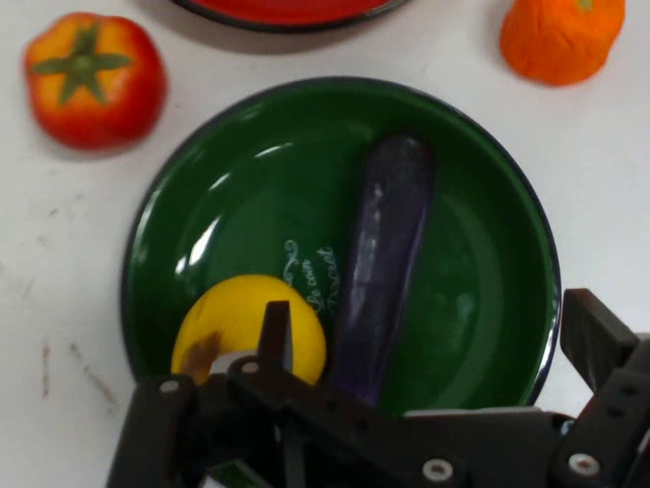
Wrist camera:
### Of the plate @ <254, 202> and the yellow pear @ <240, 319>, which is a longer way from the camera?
The plate.

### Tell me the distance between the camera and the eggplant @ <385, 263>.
31.3 cm.

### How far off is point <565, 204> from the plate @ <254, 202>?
17.4 cm.

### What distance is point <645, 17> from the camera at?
36.6 cm.

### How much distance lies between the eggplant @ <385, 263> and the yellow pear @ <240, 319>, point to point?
8.2 cm.

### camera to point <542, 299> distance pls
31.9 cm.

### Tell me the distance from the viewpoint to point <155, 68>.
32.2 cm.

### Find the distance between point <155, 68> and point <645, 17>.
28.4 cm.

